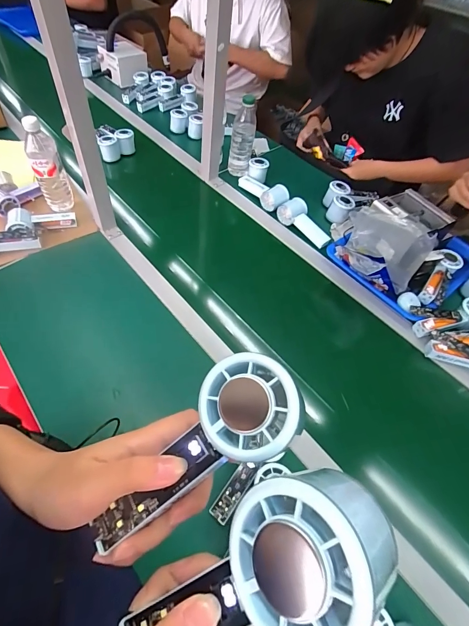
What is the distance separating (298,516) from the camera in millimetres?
146

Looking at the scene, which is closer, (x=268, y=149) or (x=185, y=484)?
(x=185, y=484)

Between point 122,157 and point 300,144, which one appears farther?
point 300,144

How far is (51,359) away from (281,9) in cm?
158.3

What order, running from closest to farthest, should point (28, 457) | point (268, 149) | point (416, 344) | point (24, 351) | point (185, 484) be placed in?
point (185, 484) < point (28, 457) < point (416, 344) < point (24, 351) < point (268, 149)

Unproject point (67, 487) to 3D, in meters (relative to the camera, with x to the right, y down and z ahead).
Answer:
(-0.101, 0.104, 0.202)

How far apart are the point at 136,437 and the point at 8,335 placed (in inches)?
31.00

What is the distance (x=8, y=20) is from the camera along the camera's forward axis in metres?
1.307

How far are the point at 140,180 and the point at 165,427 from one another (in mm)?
949

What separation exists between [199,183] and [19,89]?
4.312 feet

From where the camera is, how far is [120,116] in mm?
1092

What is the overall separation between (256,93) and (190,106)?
2.231 ft

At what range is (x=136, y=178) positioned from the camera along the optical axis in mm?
990

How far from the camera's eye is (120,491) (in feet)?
0.646

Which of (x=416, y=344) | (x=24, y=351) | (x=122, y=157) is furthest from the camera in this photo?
(x=122, y=157)

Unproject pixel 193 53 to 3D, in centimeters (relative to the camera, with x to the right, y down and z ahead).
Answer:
(-18.9, -119.2, 139.4)

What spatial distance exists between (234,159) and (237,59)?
690mm

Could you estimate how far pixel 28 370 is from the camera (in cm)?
83.2

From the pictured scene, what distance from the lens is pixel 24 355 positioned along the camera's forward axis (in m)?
0.831

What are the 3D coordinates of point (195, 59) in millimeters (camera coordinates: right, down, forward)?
(-183, -1188, 1424)

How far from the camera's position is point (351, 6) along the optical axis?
0.733m

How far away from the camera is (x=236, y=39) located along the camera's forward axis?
1.321m

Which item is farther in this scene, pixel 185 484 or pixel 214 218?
pixel 214 218
